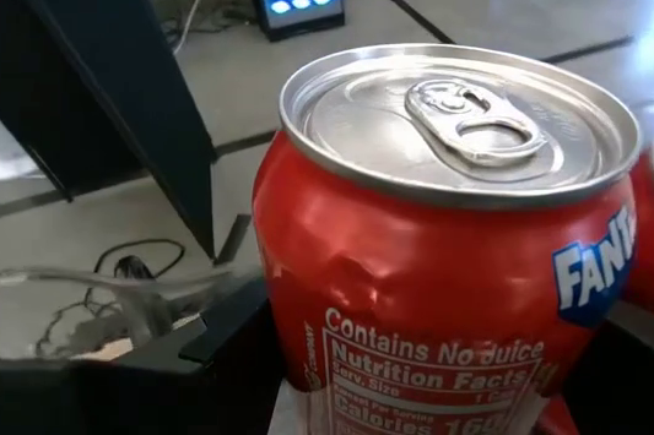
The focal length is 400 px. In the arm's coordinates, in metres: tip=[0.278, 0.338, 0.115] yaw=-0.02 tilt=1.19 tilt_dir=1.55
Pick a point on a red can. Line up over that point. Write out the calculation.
Red can: at (448, 251)
Spot straight below the gripper: (414, 287)
Gap right in the picture: about 0.001 m
Gap up in the picture: about -0.028 m (as if seen from straight overhead; perspective puts the point's pixel above the landing spot)
Picture right, in the arm's axes = (cos(yaw), sin(yaw)) = (cos(-0.02), sin(-0.02)) = (1.000, -0.020)
Picture up, in the arm's axes = (-sin(yaw), cos(yaw)) = (0.020, 1.000)
Move = gap right * picture right + gap up * picture up = 0.001 * (1.000, -0.020) + (-0.028) * (0.020, 1.000) = (0.000, -0.028) m
Goal = tip + move = (0.278, 0.338) + (0.000, -0.028) = (0.278, 0.310) m
Distance to move = sqrt(0.000^2 + (-0.028)^2) = 0.028 m
Already lined up (within 0.02 m)? 0.028 >= 0.02, so no
